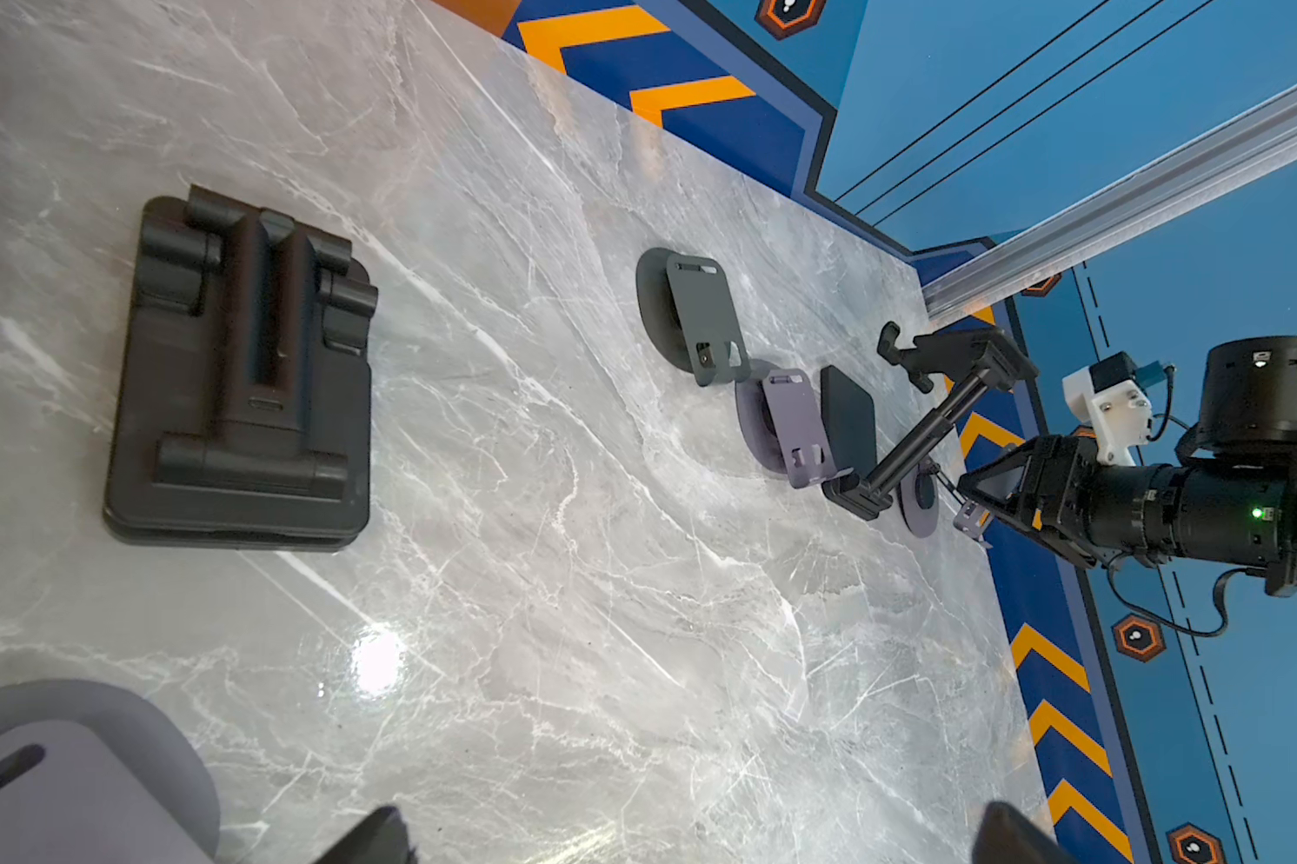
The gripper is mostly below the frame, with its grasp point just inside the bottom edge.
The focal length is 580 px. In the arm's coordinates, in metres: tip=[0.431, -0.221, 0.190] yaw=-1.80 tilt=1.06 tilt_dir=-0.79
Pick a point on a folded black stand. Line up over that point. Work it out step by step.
Folded black stand: pixel (241, 381)
Going straight down, the gripper lands at: (373, 786)
Gap right in the image ≈ -0.068 m
Gap up in the image ≈ 0.114 m
Image right, in the arm's axes = (cos(yaw), sin(yaw)) = (cos(-1.80), sin(-1.80)) = (-0.227, -0.974)
Image up, in the arm's axes = (-sin(yaw), cos(yaw)) = (0.974, -0.227)
Move = gap right · image right + gap up · image up = -0.068 · (-0.227, -0.974) + 0.114 · (0.974, -0.227) = (0.126, 0.040) m
Goal = tip + move = (0.431, -0.221) + (0.126, 0.040) = (0.557, -0.181) m
Distance to move = √(0.126² + 0.040²) = 0.132 m
Lined up before the move (within 0.02 m)? 0.132 ≥ 0.02, so no
